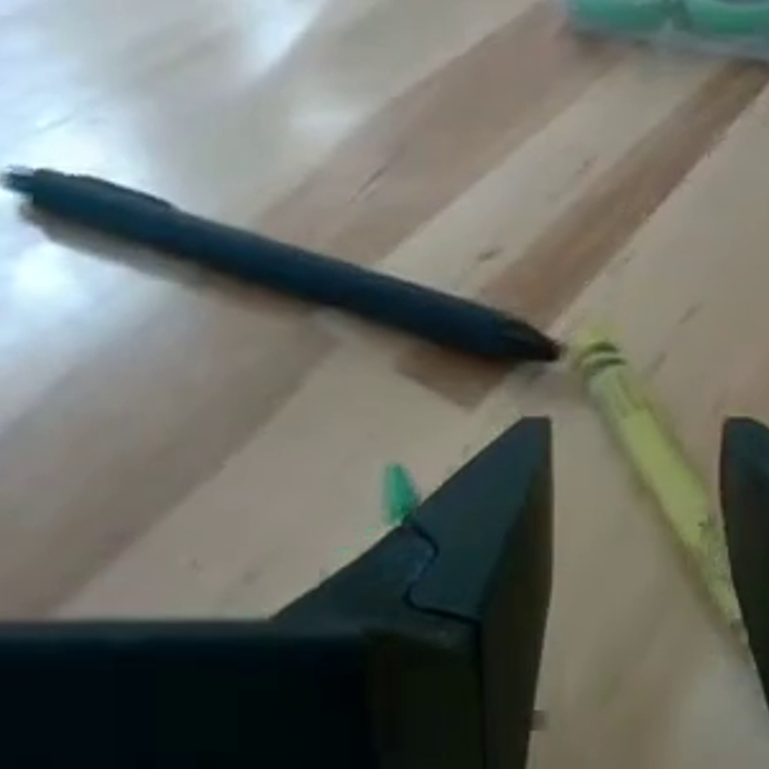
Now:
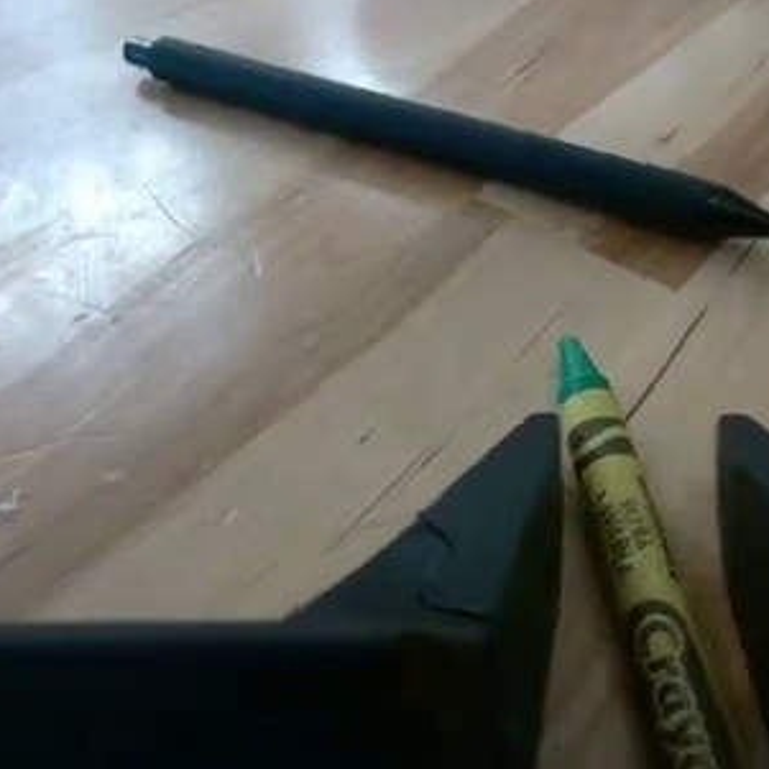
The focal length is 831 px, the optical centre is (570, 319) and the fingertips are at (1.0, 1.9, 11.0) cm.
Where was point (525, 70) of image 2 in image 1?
[376, 179]
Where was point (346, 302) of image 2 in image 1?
[193, 428]
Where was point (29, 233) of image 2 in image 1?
out of view
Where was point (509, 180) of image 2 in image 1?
[340, 305]
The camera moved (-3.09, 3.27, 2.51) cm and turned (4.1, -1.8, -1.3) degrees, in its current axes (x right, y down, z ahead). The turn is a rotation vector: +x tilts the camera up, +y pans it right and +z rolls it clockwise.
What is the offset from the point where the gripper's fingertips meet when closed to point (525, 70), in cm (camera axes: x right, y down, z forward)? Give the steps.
Same point in image 1: (376, 179)
Lens distortion: small
With the camera's turn undone = (376, 179) rotated by (-4.1, 1.8, 1.3) degrees = (408, 236)
Parallax in y = 236 - 70 = 166 px
Pixels from centre = 236 - 319 = -83 px
Depth = (focal length * move down - pixels from centre * move ahead) / parallax = (831 * 3.27 - (-83) * 2.51) / 166 = (2717.37 - (-208.33)) / 166 = 2925.7 / 166 = 17.6 cm
Right of the camera = (x - centre x) * depth / focal length = (525 - 570) * 17.6 / 831 = -1.0 cm
Down from the camera = (y - centre y) * depth / focal length = (70 - 319) * 17.6 / 831 = -5.3 cm
From the fingertips = (right, down, depth) - fingertips = (-1.0, -5.3, 17.6) - (1.0, 1.9, 11.0) = (-2.0, -7.2, 6.6) cm
Would closing now pinch that exact spot? no
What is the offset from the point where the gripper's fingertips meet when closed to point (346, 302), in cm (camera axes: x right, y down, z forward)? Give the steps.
Same point in image 1: (193, 428)
Lens distortion: small
With the camera's turn undone = (193, 428) rotated by (-4.1, 1.8, 1.3) degrees = (217, 479)
Parallax in y = 479 - 302 = 177 px
Pixels from centre = 479 - 319 = 160 px
Depth = (focal length * move down - pixels from centre * move ahead) / parallax = (831 * 3.27 - 160 * 2.51) / 177 = (2717.37 - 401.6) / 177 = 2315.77 / 177 = 13.1 cm
Right of the camera = (x - centre x) * depth / focal length = (346 - 570) * 13.1 / 831 = -3.5 cm
Down from the camera = (y - centre y) * depth / focal length = (302 - 319) * 13.1 / 831 = -0.3 cm
From the fingertips = (right, down, depth) - fingertips = (-3.5, -0.3, 13.1) - (1.0, 1.9, 11.0) = (-4.5, -2.2, 2.1) cm
Would closing now pinch that exact spot? no
